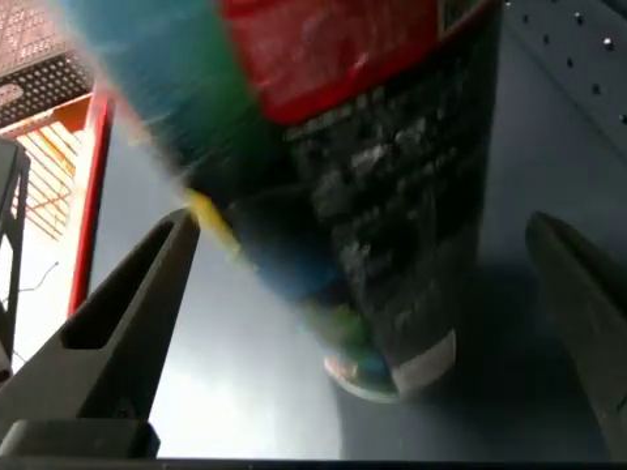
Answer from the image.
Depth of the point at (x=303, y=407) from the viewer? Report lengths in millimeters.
183 millimeters
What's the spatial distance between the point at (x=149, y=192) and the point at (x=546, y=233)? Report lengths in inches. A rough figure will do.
9 inches
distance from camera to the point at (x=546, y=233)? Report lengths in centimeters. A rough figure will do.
10 centimeters
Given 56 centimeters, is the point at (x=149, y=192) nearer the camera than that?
yes
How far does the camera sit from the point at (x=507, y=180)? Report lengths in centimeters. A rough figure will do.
22 centimeters
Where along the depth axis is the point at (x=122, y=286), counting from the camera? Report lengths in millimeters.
92 millimeters
